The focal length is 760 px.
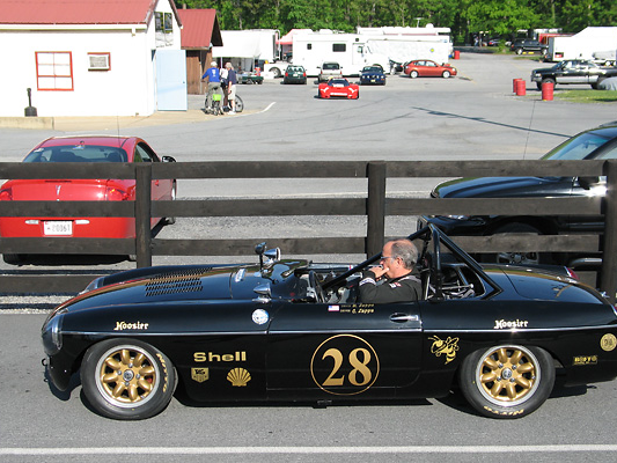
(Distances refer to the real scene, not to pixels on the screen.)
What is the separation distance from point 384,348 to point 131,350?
161cm

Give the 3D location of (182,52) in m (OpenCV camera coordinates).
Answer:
(-5.55, -7.86, 33.40)

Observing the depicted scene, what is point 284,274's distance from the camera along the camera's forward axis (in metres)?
5.32

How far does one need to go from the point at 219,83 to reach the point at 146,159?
22070 mm

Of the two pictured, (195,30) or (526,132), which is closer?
(526,132)

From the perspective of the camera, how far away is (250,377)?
189 inches

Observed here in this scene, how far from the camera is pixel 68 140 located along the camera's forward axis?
10.3m

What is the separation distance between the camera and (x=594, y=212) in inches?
281

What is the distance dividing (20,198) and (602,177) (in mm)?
6673

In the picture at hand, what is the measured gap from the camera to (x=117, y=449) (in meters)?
4.46

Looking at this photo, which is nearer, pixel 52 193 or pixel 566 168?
pixel 566 168

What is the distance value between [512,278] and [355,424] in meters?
1.57

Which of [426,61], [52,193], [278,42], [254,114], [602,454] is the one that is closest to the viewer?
[602,454]

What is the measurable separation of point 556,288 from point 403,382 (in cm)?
133

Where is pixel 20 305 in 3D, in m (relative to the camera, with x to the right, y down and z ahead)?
(-2.94, 0.75, 7.74)

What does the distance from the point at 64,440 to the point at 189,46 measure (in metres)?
40.7

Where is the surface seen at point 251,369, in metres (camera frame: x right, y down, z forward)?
(-0.36, 0.87, 4.79)

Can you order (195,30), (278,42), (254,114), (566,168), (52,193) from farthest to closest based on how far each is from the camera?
(278,42) → (195,30) → (254,114) → (52,193) → (566,168)

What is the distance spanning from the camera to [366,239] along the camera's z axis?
724cm

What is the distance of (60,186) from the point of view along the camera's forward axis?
9.05 m

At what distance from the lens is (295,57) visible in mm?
63536

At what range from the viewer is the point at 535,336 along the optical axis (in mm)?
4827
